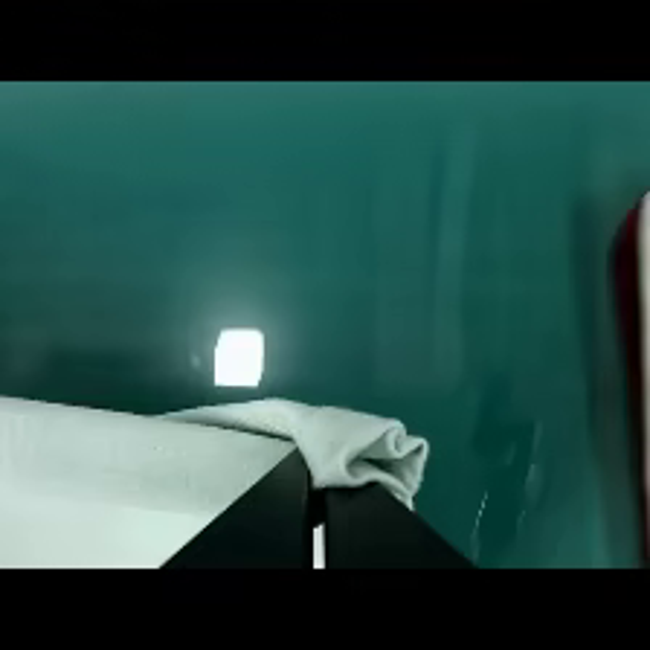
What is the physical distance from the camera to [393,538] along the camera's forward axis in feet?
0.387

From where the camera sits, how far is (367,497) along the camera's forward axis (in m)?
0.137
